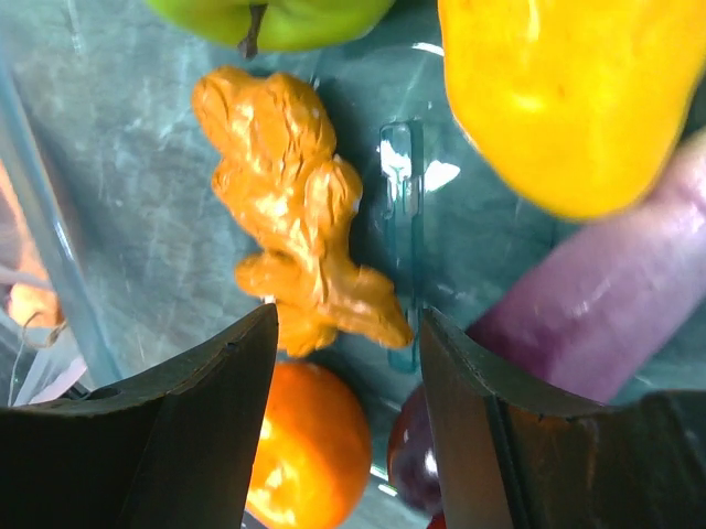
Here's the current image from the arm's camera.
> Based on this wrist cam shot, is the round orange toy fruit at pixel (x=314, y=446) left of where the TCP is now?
yes
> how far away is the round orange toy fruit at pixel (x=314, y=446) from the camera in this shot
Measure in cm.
18.6 centimeters
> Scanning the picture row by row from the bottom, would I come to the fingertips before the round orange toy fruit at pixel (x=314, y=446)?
no
